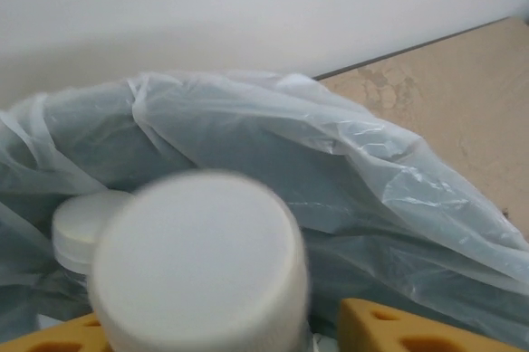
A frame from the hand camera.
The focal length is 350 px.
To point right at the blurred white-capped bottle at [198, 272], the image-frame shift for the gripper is up.
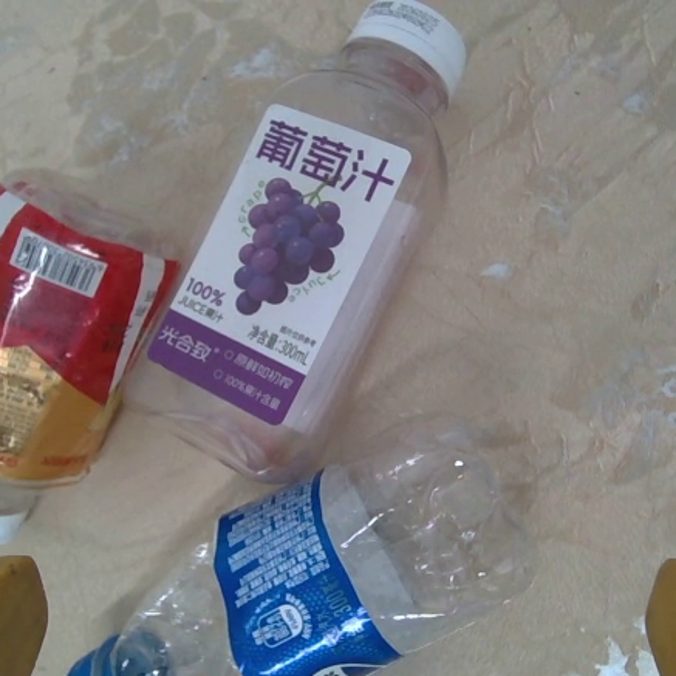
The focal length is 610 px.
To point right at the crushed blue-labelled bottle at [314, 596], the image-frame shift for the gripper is down.
